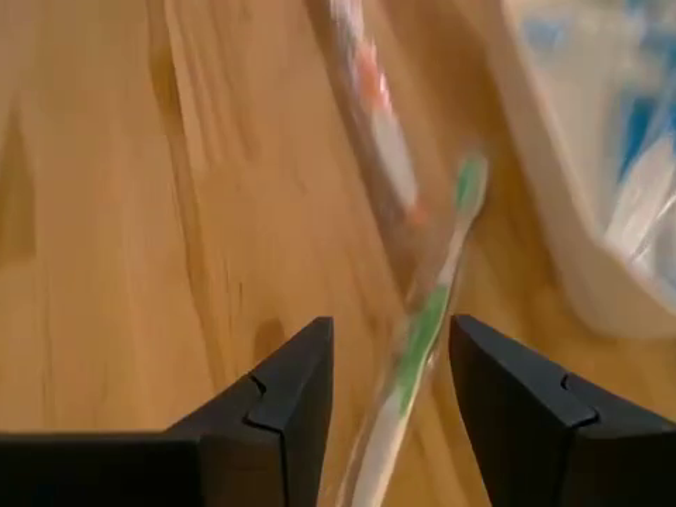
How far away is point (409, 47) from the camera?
25.6 centimetres

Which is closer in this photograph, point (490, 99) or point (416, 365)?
point (416, 365)

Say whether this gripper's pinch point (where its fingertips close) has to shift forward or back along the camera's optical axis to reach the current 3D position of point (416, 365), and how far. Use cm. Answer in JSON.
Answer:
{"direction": "forward", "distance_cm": 8.9}

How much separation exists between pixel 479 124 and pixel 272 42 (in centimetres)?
13.4

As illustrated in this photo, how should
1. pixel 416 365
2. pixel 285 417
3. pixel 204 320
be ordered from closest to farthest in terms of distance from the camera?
pixel 285 417 < pixel 416 365 < pixel 204 320

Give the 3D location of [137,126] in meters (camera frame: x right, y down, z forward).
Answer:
(-0.117, -0.074, 0.269)

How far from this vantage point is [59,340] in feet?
0.758

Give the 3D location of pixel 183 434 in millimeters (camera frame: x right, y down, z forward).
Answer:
(-12, 15, 37)

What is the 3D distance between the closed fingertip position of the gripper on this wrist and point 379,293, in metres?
0.103

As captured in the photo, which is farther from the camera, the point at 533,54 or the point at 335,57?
the point at 335,57

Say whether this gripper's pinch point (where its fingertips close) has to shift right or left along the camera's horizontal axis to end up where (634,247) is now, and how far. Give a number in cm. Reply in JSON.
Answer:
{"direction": "right", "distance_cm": 9.6}

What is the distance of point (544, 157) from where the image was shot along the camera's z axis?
20.3 cm

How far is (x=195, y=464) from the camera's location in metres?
0.035

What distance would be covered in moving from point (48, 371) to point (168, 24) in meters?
0.217

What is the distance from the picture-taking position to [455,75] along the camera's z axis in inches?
9.62

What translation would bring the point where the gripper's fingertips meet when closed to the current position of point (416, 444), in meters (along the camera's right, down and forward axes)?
(0.018, 0.061, 0.079)

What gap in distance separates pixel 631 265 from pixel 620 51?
0.349 feet

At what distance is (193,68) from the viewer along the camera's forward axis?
27.7 cm

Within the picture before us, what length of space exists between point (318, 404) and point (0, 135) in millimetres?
302

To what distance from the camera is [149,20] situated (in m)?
0.297

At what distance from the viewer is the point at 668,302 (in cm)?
15.5

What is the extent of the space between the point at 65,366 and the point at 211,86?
0.558ft

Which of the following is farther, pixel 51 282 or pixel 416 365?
pixel 51 282

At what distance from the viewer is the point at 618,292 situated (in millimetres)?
167

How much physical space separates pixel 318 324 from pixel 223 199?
0.525 feet

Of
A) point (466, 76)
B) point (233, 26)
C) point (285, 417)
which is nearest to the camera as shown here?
point (285, 417)

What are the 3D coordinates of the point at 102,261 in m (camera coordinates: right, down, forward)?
(-0.123, 0.004, 0.242)
